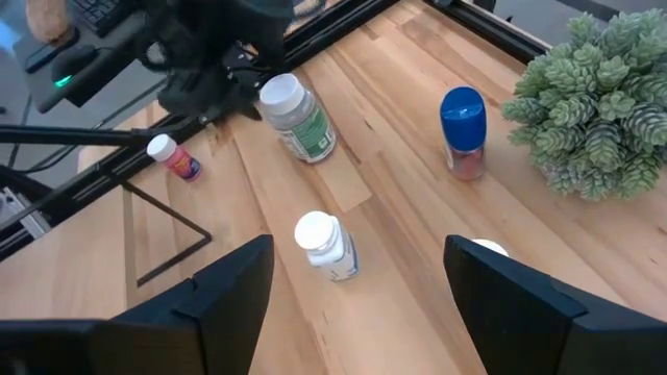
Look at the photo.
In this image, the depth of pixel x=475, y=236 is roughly 13.5 inches.
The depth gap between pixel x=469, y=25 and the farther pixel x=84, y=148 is 8.4 inches.
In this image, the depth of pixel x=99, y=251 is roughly 12.2 inches.
